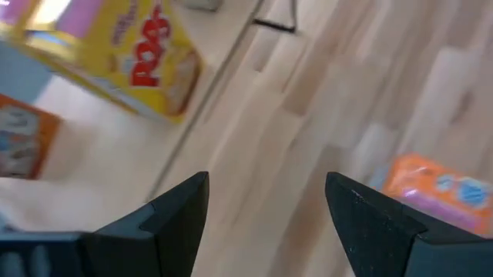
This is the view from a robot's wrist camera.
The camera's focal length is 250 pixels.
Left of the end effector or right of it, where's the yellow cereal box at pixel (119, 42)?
Left.

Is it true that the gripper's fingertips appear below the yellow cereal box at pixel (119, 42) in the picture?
Yes.

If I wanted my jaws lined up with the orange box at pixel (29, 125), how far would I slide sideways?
Left 22.8 cm.

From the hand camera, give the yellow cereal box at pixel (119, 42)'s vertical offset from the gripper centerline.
Up 6.0 cm.

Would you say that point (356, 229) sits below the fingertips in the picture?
Yes.

